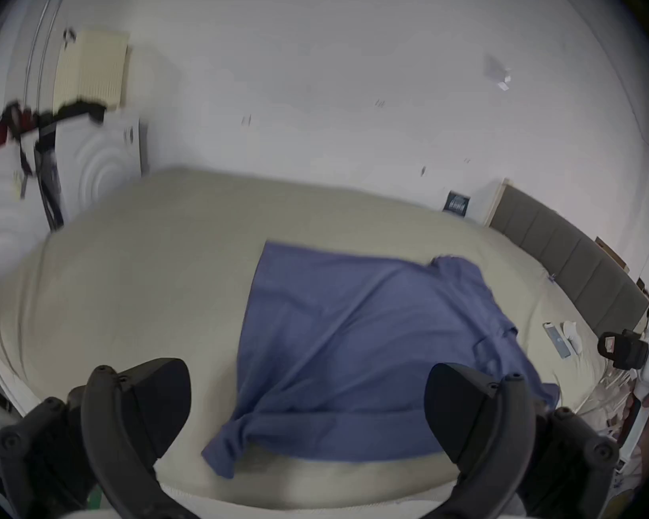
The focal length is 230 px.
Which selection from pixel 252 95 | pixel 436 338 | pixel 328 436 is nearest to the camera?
pixel 328 436

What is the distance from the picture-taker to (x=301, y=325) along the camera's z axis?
0.355 metres

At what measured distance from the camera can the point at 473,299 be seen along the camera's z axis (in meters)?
0.511

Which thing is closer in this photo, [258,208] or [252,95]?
[258,208]

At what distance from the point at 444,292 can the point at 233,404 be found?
0.506m

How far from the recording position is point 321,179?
1.136 meters

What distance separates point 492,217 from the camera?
3.909 ft

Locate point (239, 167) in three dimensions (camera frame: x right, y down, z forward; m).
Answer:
(-0.443, -0.488, 1.070)

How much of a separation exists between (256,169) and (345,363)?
1.067 meters

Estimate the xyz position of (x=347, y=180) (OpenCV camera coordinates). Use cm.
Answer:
(12.3, -41.9, 114.4)

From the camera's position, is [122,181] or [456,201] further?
[456,201]

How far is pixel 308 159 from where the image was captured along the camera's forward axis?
107.4cm

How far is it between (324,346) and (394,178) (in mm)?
1073

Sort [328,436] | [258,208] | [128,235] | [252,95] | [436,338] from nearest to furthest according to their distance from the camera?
[328,436]
[436,338]
[128,235]
[258,208]
[252,95]

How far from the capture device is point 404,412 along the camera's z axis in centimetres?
25.4

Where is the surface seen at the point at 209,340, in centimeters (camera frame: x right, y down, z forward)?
(-16.9, 12.0, 29.1)

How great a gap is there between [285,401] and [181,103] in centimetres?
135.8

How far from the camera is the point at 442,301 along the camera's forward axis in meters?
0.478

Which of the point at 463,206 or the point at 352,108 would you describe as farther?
the point at 463,206

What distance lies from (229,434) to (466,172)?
1523 mm

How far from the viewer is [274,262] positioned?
1.550 ft

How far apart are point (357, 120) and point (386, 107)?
17.3 centimetres

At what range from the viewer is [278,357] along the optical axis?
29.7 centimetres
